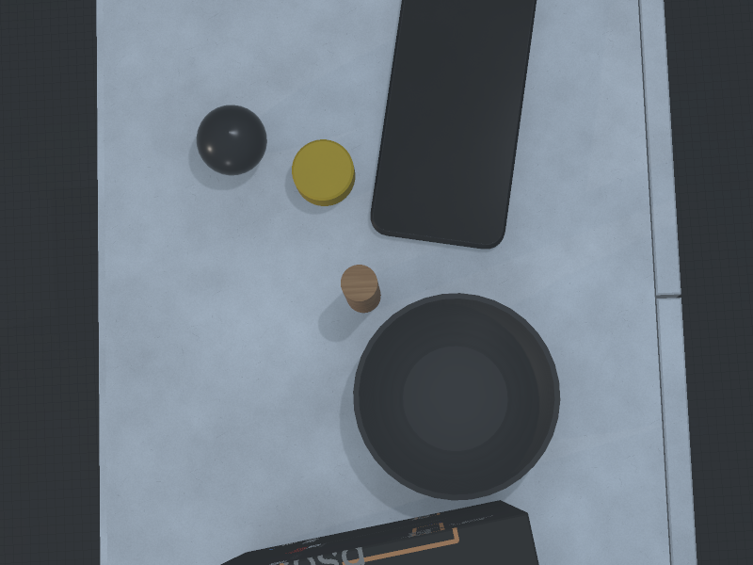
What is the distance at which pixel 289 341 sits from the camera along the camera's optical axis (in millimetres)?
811

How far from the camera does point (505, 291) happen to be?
810mm

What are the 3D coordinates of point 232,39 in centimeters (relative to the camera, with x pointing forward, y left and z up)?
(83.5, 8.4, 14.2)

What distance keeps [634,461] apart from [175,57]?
35.1 cm

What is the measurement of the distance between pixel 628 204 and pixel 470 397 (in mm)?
143

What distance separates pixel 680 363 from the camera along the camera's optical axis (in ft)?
2.631

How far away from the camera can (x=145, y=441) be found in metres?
0.806

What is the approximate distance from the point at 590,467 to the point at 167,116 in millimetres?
315

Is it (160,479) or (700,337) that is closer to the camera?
(160,479)

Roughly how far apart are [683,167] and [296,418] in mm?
1432

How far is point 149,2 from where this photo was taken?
83.9cm

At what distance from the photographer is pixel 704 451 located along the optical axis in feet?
6.790

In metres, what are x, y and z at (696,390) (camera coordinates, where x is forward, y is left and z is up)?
(2.081, -0.467, -0.157)

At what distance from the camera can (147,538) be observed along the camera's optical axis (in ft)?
2.623

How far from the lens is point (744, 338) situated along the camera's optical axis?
2.088 m

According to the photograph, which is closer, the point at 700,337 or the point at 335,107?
the point at 335,107

